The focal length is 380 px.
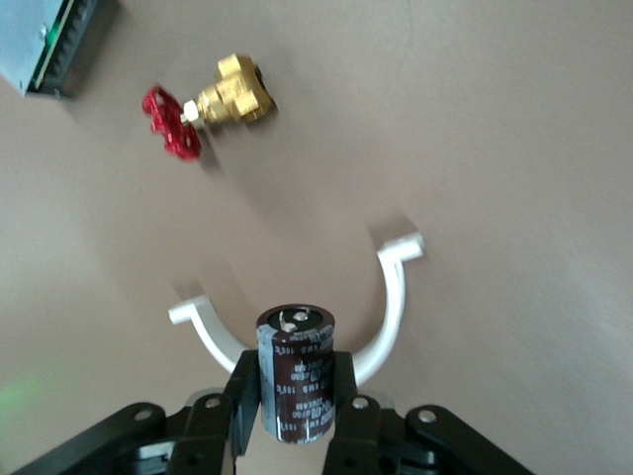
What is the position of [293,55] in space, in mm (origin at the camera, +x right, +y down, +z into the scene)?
(-17, -120, 247)

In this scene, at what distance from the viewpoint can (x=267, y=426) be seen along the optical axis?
0.491ft

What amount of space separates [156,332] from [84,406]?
0.465 feet

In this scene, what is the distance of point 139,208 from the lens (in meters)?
0.31

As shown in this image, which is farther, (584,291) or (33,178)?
(33,178)

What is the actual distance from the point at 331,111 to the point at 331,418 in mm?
182

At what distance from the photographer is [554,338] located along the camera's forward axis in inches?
9.59

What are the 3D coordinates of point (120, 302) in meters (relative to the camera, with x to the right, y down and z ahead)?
(-0.179, 0.054, 0.342)

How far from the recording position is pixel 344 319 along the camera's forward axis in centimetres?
28.2

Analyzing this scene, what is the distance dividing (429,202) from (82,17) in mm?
269

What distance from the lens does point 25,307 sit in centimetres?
38.0

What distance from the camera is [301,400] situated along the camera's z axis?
0.462ft

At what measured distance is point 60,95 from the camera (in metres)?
0.30

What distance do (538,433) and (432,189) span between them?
18.4 centimetres

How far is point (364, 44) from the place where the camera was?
0.23 m

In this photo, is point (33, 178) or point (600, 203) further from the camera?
point (33, 178)

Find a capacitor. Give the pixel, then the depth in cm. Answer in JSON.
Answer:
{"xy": [297, 381], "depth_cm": 13.8}
